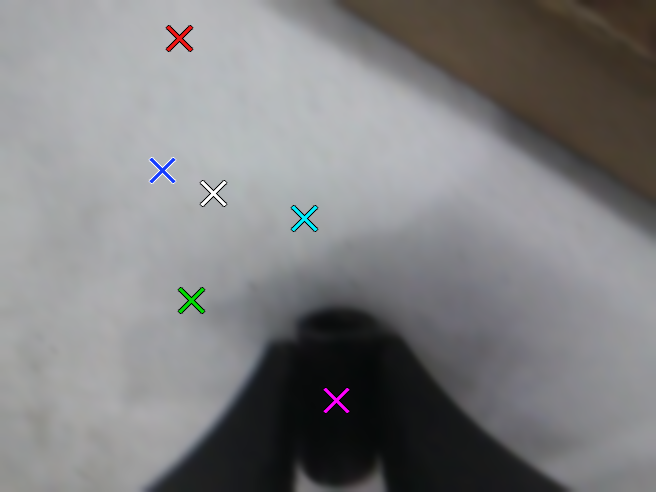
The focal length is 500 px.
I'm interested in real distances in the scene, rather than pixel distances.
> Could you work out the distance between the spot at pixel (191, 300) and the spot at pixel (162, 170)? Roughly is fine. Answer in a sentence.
My estimate is 30 millimeters.
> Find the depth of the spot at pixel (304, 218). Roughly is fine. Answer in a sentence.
The spot at pixel (304, 218) sits about 114 millimeters away.
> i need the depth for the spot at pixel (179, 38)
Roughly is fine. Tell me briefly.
106 millimeters or so.
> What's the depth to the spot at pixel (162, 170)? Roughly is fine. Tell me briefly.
Close to 111 millimeters.
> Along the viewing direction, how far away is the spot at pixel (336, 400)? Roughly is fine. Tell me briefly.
Around 101 millimeters.
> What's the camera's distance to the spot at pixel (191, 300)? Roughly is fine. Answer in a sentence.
The depth is 117 millimeters.
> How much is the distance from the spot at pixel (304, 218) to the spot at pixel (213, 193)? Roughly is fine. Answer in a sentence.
The distance is about 21 millimeters.
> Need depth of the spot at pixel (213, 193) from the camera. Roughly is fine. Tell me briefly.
112 millimeters from the camera.
